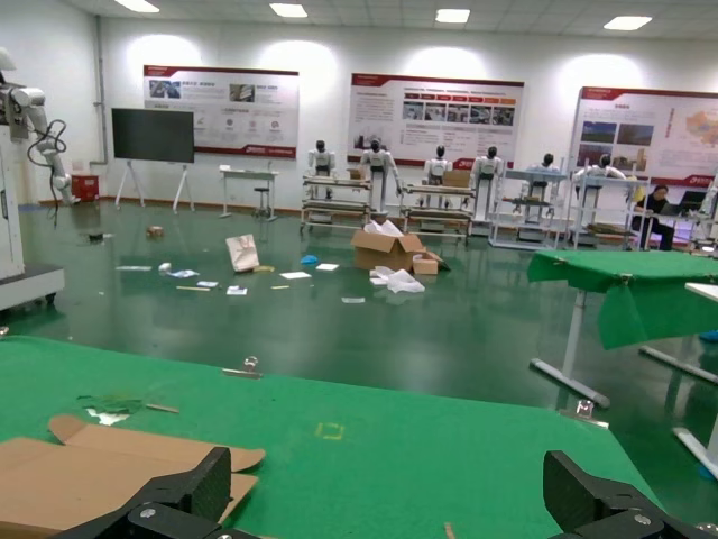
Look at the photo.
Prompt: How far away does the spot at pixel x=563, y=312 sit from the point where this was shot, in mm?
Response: It's about 3511 millimetres away.

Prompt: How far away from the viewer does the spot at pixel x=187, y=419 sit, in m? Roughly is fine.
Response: It's roughly 0.66 metres from the lens.

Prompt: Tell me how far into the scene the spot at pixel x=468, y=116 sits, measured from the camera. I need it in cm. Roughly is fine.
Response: The depth is 623 centimetres.

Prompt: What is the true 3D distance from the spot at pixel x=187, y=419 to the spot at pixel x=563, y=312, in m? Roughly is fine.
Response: About 3.42 metres apart.

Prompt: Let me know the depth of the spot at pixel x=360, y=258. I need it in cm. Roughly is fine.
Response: The depth is 456 centimetres.

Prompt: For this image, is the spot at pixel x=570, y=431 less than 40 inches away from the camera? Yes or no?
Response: yes

